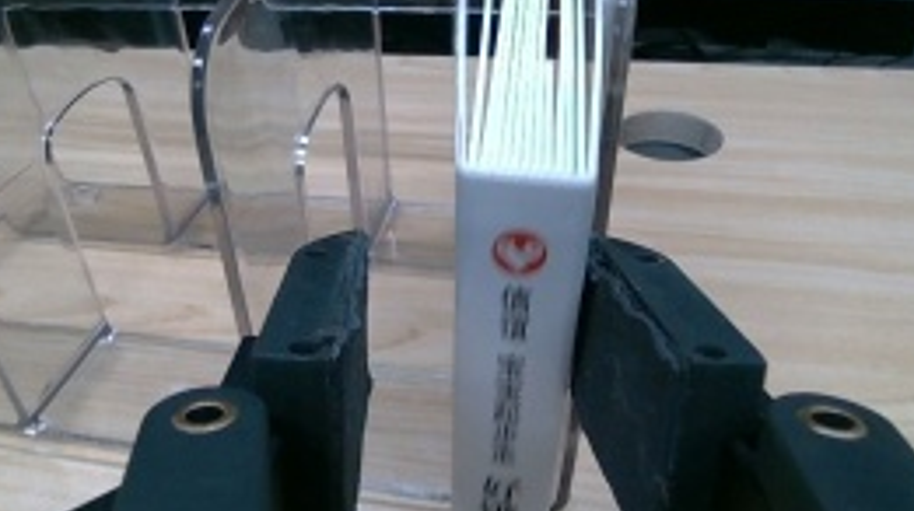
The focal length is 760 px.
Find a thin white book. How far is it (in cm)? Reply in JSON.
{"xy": [544, 176], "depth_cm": 7.7}
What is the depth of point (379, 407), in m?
0.235
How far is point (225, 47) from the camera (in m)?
0.157
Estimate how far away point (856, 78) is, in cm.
39.3
